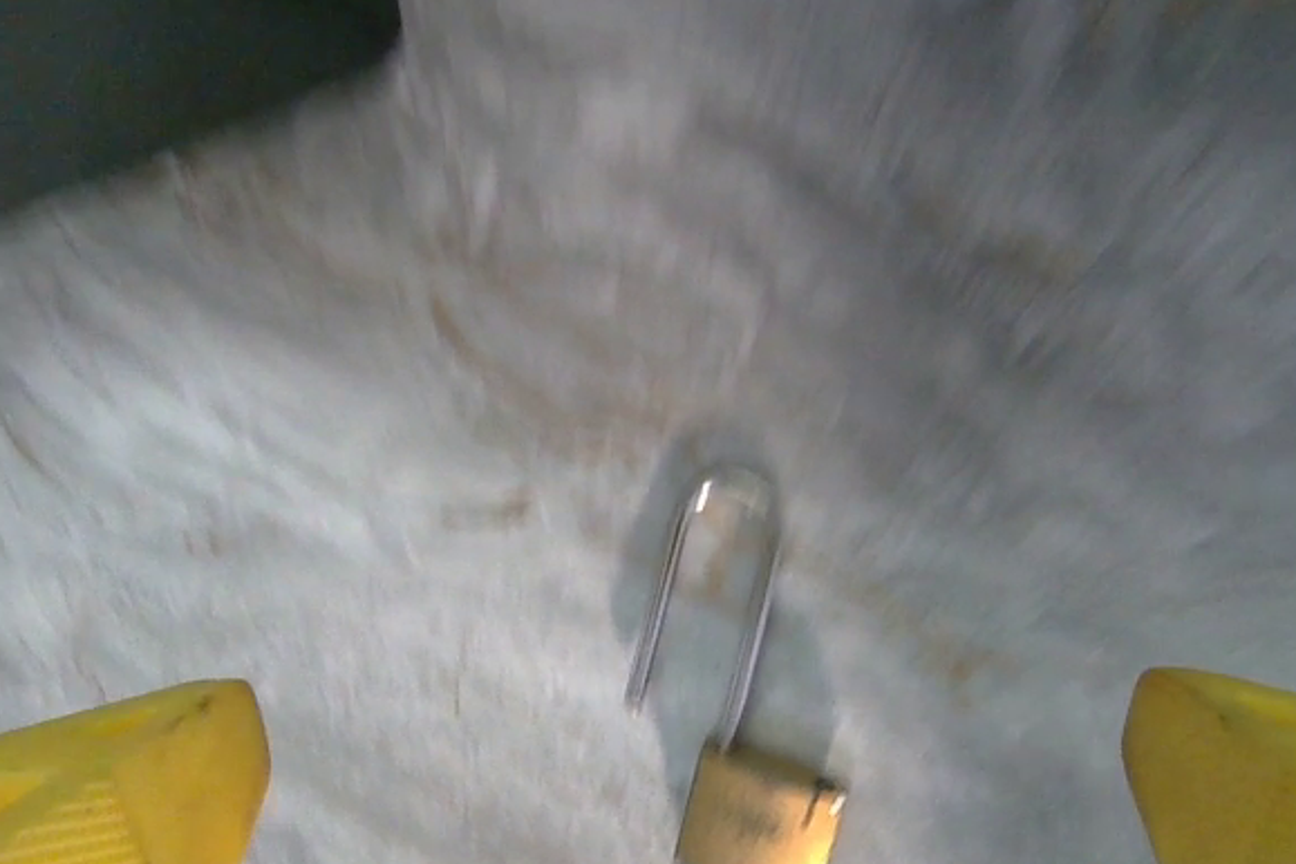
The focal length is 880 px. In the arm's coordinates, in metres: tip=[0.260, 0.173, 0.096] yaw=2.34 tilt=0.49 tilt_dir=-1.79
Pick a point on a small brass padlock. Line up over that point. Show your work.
Small brass padlock: at (762, 813)
Where the gripper would land: (815, 545)
Error right in the picture ≈ -0.010 m
Error up in the picture ≈ -0.052 m
Picture right, in the arm's axes = (cos(yaw), sin(yaw)) = (cos(2.34), sin(2.34)) = (-0.696, 0.718)
Picture up, in the arm's axes = (-sin(yaw), cos(yaw)) = (-0.718, -0.696)
Move = error right · picture right + error up · picture up = -0.010 · (-0.696, 0.718) + (-0.052) · (-0.718, -0.696) = (0.044, 0.029) m
New position = tip + move = (0.260, 0.173) + (0.044, 0.029) = (0.304, 0.202) m
Distance to move = √(0.044² + 0.029²) = 0.053 m
Lined up to begin with (within 0.02 m)? 0.053 ≥ 0.02, so no
